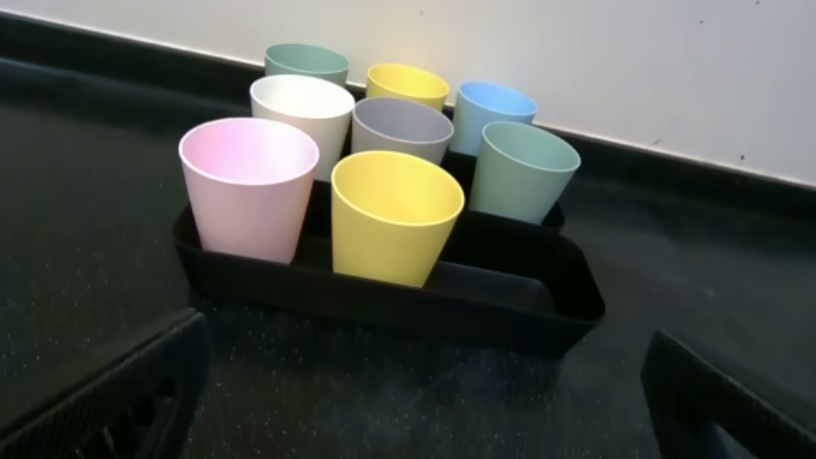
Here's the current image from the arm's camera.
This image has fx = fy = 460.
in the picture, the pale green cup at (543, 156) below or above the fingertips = above
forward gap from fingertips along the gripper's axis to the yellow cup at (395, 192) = 19.5 cm
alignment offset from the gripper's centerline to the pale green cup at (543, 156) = right by 9.5 cm, down by 5.5 cm
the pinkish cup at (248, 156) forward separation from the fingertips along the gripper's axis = 18.8 cm
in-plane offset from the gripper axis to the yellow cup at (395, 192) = left by 1.8 cm, down by 4.9 cm
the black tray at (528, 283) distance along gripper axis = 21.9 cm
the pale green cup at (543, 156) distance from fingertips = 30.6 cm
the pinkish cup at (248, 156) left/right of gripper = left
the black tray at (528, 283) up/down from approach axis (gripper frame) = down by 13.3 cm
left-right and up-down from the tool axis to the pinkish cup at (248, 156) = left by 10.7 cm, down by 2.4 cm
